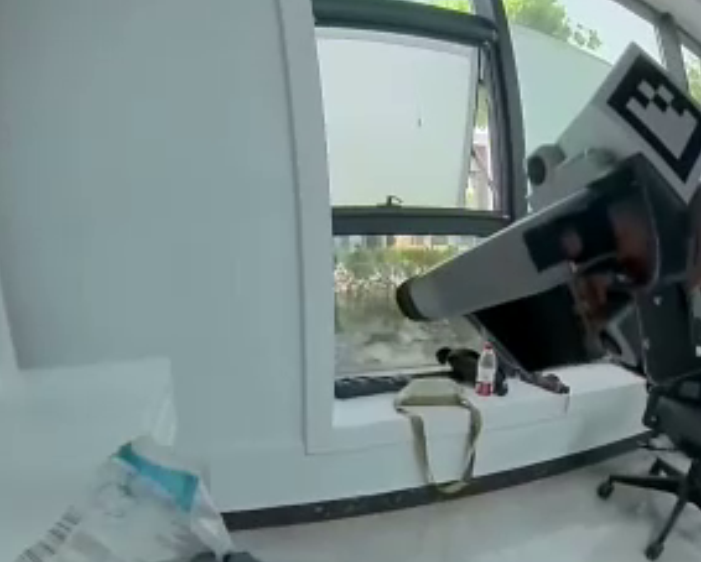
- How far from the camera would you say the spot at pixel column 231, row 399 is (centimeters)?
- Measured from the camera, the spot at pixel column 231, row 399 is 106.6 cm away.
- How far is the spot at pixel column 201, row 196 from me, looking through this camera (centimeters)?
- Seen from the camera, the spot at pixel column 201, row 196 lies at a depth of 100.4 cm.
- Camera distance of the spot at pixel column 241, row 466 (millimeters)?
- Along the camera's viewing axis, the spot at pixel column 241, row 466 is 1094 mm out.
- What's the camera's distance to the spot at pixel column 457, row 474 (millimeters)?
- From the viewpoint of this photo, the spot at pixel column 457, row 474 is 1406 mm away.
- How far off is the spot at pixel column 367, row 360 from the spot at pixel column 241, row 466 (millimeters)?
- The Euclidean distance from the spot at pixel column 241, row 466 to the spot at pixel column 367, row 360 measures 708 mm.
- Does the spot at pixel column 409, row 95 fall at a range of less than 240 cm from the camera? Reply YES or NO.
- YES.
